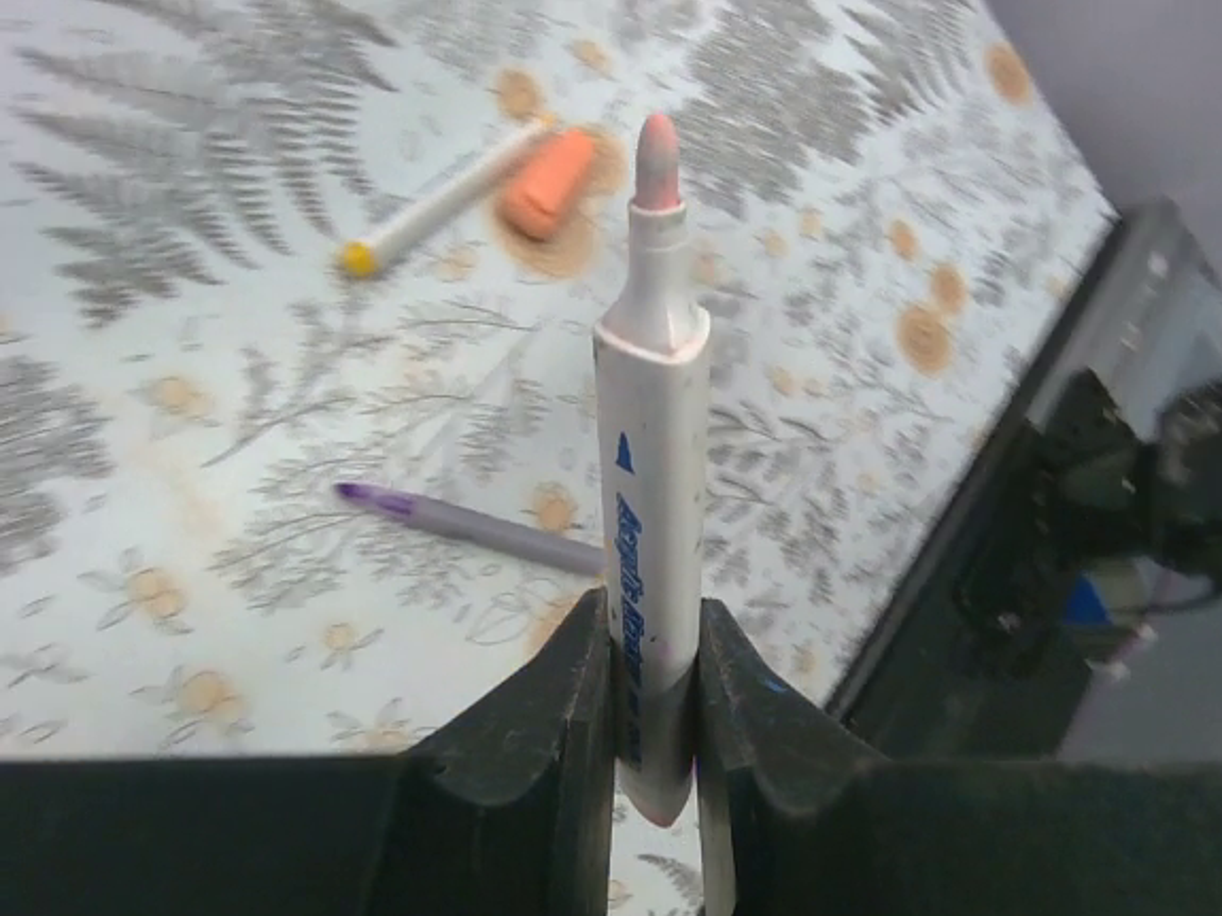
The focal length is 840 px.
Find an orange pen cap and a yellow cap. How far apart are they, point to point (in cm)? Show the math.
Orange pen cap: at (545, 188), depth ≈ 32.1 cm
Yellow cap: at (355, 260), depth ≈ 28.7 cm
Difference in the image plane ≈ 7.2 cm
Depth difference = 32.1 − 28.7 = 3.4 cm
Distance = √(difference in the image plane² + depth difference²) = √(7.2² + 3.4²) = 8.0 cm
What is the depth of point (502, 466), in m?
0.315
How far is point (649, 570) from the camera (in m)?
0.102
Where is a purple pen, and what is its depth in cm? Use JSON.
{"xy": [413, 511], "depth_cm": 28.9}
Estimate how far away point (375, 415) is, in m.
0.293
